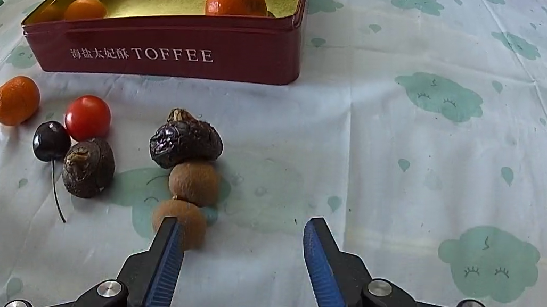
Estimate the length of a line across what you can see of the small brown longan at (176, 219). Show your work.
Real span ≈ 2.6 cm
Edge pixels: (156, 206), (204, 237)
Apparent span = √((204 - 156)² + (237 - 206)²) = 57 px
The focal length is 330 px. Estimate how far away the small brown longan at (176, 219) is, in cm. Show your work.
Distance from the camera = focal length · real span / apparent span = 330 · 2.6 / 57 = 15.1 cm
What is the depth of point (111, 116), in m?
0.199
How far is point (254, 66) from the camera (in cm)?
20.9
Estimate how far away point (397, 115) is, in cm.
19.3
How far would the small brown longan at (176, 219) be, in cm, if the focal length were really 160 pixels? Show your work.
Distance from the camera = focal length · real span / apparent span = 160 · 2.6 / 57 = 7.3 cm
